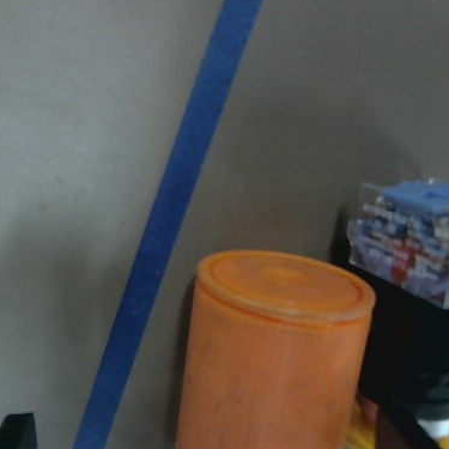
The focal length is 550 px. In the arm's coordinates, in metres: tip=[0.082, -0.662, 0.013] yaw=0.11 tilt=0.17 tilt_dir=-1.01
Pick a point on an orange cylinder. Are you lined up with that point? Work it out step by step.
Orange cylinder: at (280, 320)
Going straight down, the gripper lands at: (200, 422)
Gap right in the image ~ 0.015 m
Gap up in the image ~ 0.042 m
Image right, in the arm's axes = (cos(yaw), sin(yaw)) = (cos(0.11), sin(0.11)) = (0.994, 0.110)
Image up, in the arm's axes = (-sin(yaw), cos(yaw)) = (-0.110, 0.994)
Move = gap right * image right + gap up * image up = 0.015 * (0.994, 0.110) + 0.042 * (-0.110, 0.994) = (0.010, 0.043) m
Target = tip + move = (0.082, -0.662) + (0.010, 0.043) = (0.092, -0.619) m
Length of the move = sqrt(0.010**2 + 0.043**2) = 0.044 m
Lined up (within 0.02 m)? 0.044 >= 0.02, so no
